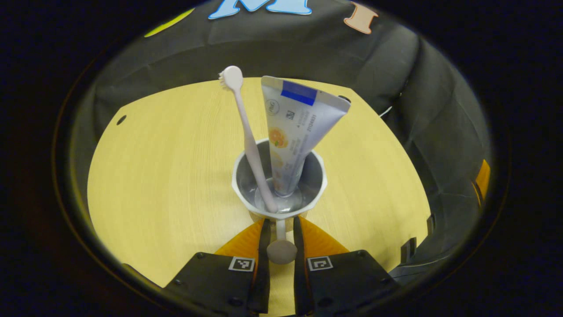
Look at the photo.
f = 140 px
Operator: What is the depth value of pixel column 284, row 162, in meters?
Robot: Around 0.108 meters
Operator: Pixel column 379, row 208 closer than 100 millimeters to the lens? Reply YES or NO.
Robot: NO
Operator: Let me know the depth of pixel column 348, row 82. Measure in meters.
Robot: Around 0.530 meters
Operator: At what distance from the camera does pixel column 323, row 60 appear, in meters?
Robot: Around 0.419 meters
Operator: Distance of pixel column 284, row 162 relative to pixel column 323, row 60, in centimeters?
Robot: Around 60.4 centimeters
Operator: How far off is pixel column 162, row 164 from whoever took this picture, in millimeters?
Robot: Around 219 millimeters
